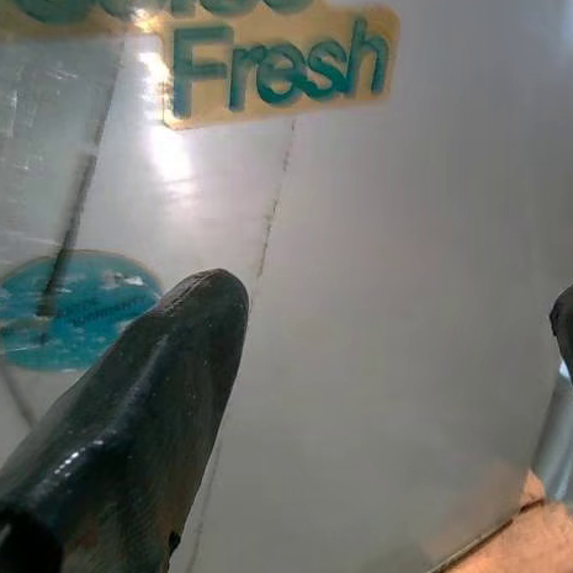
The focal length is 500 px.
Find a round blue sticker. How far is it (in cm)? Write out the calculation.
Position in the image: (105, 290)
Edge pixels: (7, 359), (117, 255)
Apparent size = sqrt((117 - 7)^2 + (359 - 255)^2) = 151 px
Real size ≈ 6.7 cm
Distance = focal length * real size / apparent size = 500 * 6.7 / 151 = 22.2 cm
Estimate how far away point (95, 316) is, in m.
0.23
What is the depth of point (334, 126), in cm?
24.6
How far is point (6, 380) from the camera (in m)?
0.23
